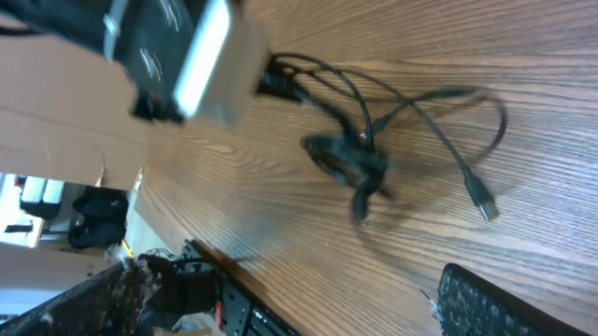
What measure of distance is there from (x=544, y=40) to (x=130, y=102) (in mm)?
899

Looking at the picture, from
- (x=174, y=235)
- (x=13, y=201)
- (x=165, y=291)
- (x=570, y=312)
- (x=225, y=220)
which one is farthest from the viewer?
(x=13, y=201)

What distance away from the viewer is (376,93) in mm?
379

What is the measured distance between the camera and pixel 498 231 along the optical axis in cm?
26.3

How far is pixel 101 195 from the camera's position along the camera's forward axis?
3075 mm

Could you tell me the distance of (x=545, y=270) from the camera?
0.778 ft

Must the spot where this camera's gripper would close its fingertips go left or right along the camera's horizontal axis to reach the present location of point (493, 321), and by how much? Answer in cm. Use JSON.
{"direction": "right", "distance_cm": 4.7}

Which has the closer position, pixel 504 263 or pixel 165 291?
pixel 504 263

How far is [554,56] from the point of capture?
0.848ft

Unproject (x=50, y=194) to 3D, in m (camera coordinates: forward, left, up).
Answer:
(1.185, 0.968, -0.112)

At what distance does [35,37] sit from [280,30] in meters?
0.591

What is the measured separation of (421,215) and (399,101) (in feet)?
0.439

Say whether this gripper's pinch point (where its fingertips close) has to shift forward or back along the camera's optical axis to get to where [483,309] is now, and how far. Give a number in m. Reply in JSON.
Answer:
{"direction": "back", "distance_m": 0.020}

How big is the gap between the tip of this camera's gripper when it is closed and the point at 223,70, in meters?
0.075

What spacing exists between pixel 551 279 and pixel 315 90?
13.60 inches

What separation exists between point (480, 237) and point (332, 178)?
0.183 meters

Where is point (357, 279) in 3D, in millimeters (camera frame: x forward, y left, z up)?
(349, -70, -131)

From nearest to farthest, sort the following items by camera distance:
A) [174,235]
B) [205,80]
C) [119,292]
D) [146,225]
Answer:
[119,292]
[205,80]
[174,235]
[146,225]

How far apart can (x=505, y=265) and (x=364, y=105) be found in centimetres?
22.8

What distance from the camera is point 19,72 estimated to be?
0.687 metres

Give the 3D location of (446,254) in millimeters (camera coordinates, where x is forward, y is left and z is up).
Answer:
(289, -143, -84)

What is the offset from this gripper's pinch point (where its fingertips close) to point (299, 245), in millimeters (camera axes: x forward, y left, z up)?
(326, -4, -76)

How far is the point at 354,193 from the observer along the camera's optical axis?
1.214 feet

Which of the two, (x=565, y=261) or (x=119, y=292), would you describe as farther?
(x=565, y=261)

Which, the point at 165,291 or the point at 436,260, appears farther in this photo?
the point at 165,291

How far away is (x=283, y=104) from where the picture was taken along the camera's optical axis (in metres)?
0.503

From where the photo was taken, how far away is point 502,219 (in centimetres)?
26.3
